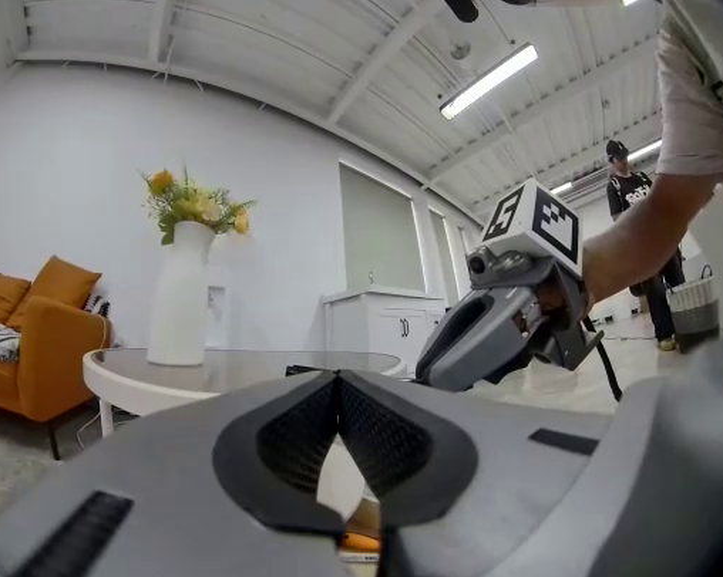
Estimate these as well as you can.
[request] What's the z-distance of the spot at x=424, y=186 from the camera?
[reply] approx. 332.2 cm
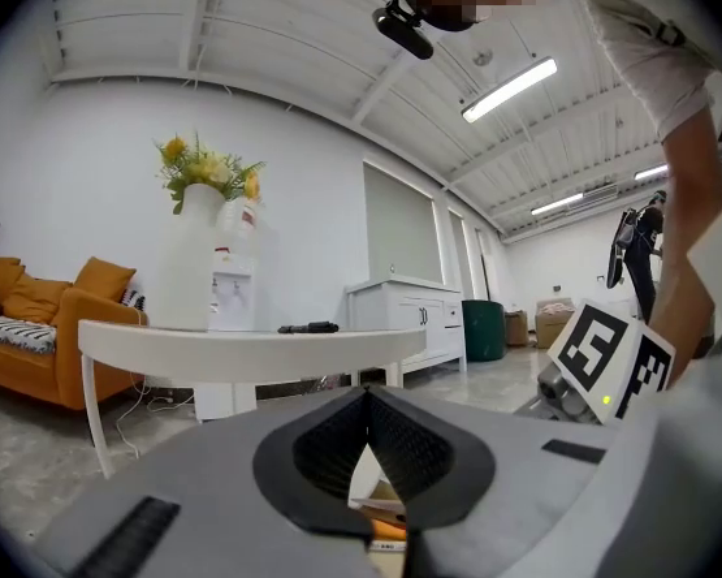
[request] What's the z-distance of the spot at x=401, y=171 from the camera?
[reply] approx. 259.3 cm
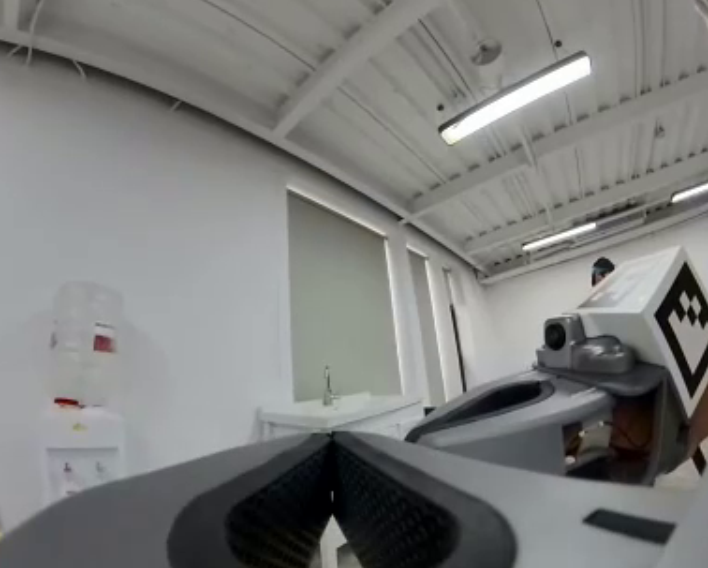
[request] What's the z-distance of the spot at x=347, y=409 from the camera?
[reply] approx. 144.5 cm
